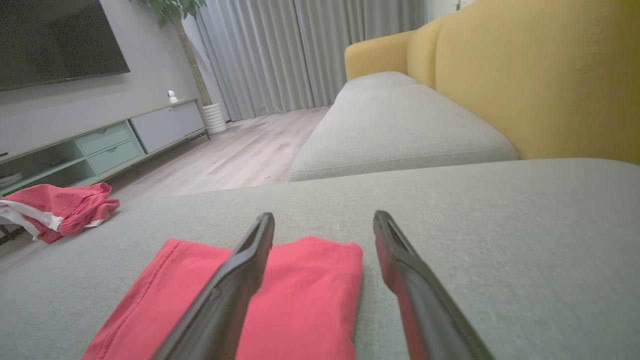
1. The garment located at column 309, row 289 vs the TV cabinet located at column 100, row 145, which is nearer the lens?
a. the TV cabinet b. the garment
b.
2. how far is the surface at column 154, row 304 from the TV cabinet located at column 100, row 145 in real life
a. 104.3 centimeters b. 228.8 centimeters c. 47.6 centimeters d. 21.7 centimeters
b.
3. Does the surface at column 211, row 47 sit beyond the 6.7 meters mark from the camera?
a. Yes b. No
b.
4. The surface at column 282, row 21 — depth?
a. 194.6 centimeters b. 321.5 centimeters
b.
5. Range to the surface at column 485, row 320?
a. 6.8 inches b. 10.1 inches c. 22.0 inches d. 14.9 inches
a.
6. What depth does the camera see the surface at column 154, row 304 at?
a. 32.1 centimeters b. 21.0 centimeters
b.
